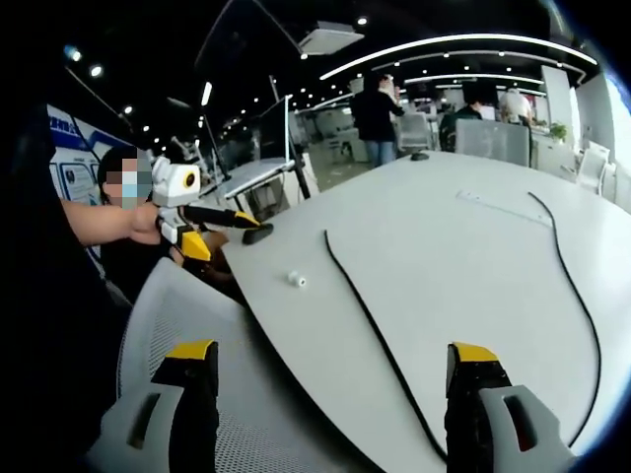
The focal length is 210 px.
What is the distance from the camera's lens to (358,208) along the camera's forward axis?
58.1 centimetres

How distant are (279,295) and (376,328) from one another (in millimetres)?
184

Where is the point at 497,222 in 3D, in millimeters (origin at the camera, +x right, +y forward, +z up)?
(397, 357, 52)

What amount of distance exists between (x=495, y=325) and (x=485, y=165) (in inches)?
33.52

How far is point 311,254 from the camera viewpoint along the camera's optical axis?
1.459 ft

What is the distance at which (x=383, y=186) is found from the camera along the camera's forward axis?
0.682m

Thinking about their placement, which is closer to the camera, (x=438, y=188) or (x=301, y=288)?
(x=301, y=288)

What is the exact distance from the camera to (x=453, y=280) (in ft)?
0.919

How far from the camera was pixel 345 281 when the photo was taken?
351 millimetres

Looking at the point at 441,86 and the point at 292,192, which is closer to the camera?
the point at 292,192

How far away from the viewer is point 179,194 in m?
0.255

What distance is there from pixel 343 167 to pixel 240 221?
13.579 feet

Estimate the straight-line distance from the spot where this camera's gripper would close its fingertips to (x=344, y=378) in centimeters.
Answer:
12.6

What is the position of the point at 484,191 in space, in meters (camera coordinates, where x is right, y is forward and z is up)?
(0.490, 0.488, 0.163)

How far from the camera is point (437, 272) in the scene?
30.5 cm

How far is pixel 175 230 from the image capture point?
0.239 m

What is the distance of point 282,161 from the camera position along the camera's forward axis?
679 millimetres

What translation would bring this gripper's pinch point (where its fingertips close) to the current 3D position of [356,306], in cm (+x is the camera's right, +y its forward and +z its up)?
(4.3, 17.2, -3.0)

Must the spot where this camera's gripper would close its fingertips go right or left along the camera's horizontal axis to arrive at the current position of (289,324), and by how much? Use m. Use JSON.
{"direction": "left", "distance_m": 0.058}

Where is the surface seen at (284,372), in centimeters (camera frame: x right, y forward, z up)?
(-5.5, 24.6, -17.7)

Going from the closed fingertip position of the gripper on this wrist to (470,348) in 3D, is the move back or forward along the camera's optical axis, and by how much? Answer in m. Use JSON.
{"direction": "back", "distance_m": 0.048}

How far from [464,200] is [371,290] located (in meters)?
0.399

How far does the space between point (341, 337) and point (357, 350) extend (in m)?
0.030

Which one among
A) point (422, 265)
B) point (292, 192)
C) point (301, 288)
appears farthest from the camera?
point (292, 192)

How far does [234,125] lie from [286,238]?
184.59 inches

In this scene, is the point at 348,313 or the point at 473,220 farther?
the point at 473,220

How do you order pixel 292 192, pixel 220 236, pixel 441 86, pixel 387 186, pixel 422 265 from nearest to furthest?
pixel 422 265 → pixel 387 186 → pixel 220 236 → pixel 292 192 → pixel 441 86
